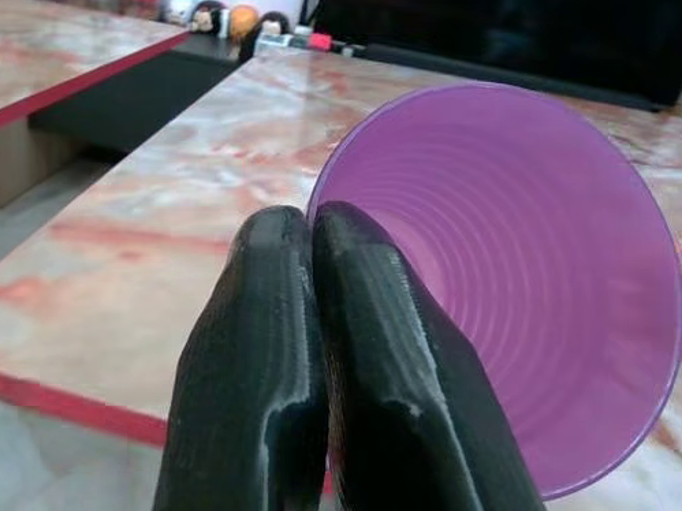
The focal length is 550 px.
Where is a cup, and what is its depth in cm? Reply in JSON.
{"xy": [517, 268], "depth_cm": 13.9}
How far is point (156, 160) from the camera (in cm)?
46.1
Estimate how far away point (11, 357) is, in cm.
24.7
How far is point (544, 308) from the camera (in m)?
0.13
